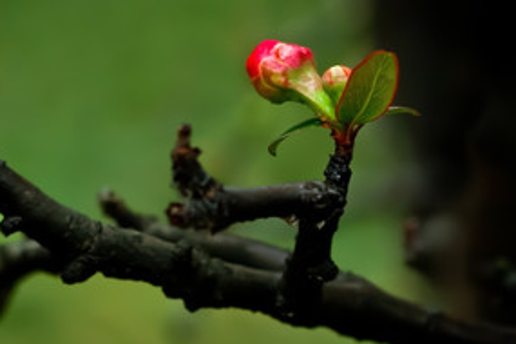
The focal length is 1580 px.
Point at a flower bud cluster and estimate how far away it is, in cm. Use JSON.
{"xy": [296, 76], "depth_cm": 38.9}
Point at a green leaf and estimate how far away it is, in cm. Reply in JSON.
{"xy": [370, 89], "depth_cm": 37.7}
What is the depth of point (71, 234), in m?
0.397
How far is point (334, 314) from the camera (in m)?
0.436
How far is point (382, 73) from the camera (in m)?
0.375
